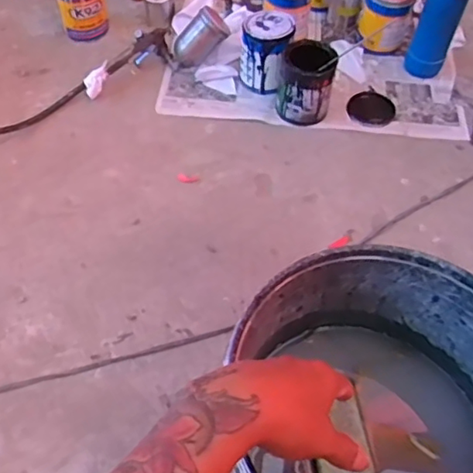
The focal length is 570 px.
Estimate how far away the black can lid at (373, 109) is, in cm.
117.8
